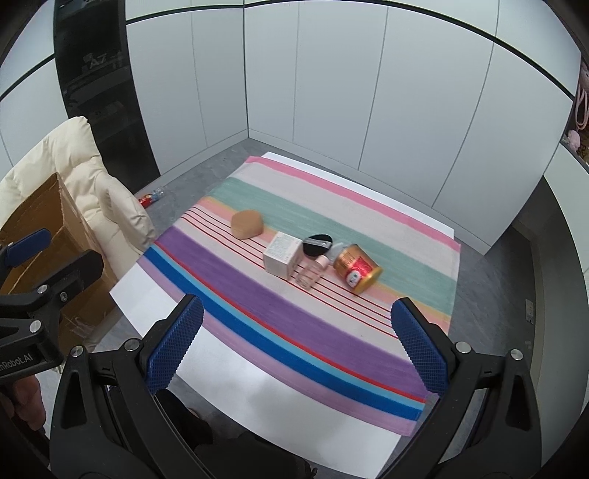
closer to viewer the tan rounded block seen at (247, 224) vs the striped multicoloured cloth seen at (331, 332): the striped multicoloured cloth
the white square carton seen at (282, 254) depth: 13 inches
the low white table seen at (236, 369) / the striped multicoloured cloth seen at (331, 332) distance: 6 inches
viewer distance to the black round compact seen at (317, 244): 15 inches
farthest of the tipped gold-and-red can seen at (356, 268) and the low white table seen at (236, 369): the tipped gold-and-red can
